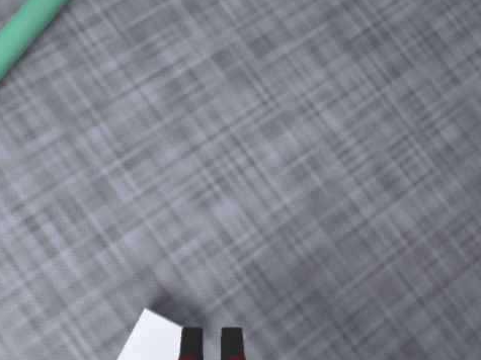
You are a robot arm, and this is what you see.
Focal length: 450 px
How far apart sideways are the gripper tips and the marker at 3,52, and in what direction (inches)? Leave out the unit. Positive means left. 3.6
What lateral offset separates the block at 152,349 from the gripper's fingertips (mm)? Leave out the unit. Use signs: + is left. 24
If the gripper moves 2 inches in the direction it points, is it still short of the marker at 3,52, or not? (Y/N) Y
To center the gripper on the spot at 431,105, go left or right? right
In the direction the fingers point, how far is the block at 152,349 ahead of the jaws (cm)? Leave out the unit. 1.7
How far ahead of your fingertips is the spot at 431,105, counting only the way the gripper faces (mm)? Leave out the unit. 116
